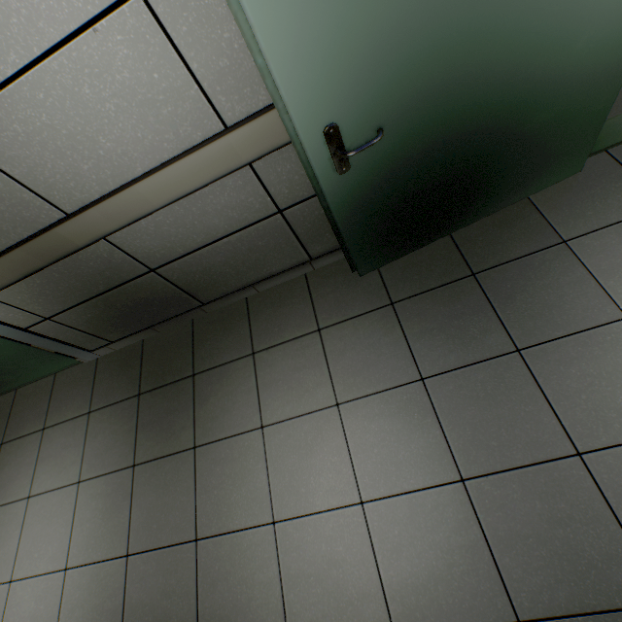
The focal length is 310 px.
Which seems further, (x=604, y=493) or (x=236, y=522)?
(x=236, y=522)

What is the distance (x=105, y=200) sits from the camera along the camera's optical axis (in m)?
1.47

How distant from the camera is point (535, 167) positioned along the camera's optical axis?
171cm

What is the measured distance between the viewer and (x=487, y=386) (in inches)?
62.7

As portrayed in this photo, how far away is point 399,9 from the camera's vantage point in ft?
3.15

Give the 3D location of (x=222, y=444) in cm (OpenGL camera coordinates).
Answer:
(-57, -85, -198)

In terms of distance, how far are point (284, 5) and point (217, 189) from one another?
85 cm

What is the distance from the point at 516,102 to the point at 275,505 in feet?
7.49

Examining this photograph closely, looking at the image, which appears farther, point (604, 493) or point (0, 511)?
point (0, 511)

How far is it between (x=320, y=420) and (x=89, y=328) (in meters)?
1.90

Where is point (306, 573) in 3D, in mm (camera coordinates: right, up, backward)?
(-22, -1296, -1533)

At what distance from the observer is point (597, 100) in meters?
1.46

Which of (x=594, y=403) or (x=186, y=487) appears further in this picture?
(x=186, y=487)

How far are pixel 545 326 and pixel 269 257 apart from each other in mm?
1638

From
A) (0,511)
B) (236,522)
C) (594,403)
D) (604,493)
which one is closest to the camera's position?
(604,493)

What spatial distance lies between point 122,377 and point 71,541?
3.60 ft

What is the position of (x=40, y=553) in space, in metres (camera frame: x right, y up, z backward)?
(-1.84, -1.65, -2.12)

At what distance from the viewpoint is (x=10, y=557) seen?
2.19 meters

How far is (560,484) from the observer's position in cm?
134

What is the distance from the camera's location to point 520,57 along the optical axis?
119 centimetres

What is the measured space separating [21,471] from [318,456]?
99.2 inches

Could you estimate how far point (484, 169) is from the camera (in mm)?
1615

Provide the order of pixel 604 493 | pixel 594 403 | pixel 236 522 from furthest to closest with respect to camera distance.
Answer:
pixel 236 522
pixel 594 403
pixel 604 493
